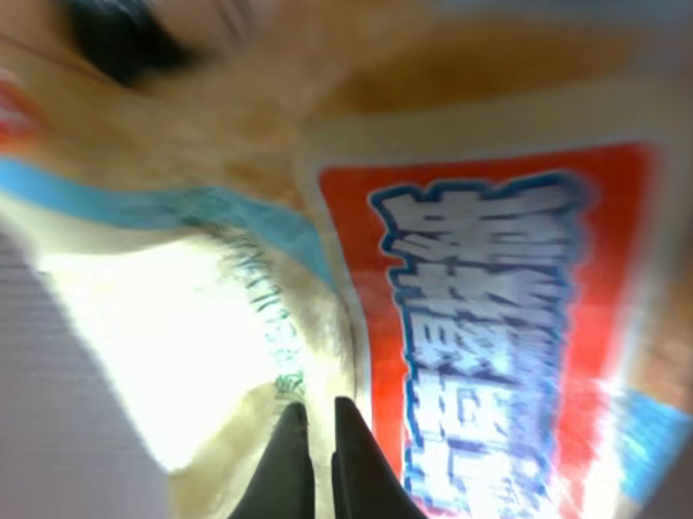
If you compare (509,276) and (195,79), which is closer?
(195,79)

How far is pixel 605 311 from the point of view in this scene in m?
0.138

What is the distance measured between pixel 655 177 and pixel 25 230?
14.7 cm

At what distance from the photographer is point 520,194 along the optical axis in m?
0.118

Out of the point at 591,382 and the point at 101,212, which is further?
the point at 591,382

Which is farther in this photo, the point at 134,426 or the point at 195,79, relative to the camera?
the point at 134,426

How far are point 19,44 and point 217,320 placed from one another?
0.069 m

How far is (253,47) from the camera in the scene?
3.79 inches

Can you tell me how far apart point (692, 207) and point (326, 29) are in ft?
0.327

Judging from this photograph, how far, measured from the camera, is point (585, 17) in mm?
102

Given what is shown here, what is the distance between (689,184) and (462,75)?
2.55 inches

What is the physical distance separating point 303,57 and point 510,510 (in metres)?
0.151

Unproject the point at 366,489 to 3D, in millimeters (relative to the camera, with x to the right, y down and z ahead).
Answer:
(2, 29, 63)

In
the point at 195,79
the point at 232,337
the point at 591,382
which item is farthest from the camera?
the point at 591,382

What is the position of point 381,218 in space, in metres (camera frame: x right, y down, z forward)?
(0.008, -0.009, 0.115)

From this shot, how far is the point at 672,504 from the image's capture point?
18.5 centimetres

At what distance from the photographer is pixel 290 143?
0.347 ft

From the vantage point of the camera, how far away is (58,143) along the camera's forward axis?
0.317 feet

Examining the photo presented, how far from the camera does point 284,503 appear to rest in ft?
0.198

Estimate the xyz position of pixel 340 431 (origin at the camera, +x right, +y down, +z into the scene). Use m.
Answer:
(-0.001, 0.028, 0.079)

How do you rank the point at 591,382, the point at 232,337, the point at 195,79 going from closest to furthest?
1. the point at 195,79
2. the point at 232,337
3. the point at 591,382

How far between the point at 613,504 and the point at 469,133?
14.1cm

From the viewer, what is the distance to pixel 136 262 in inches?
4.30
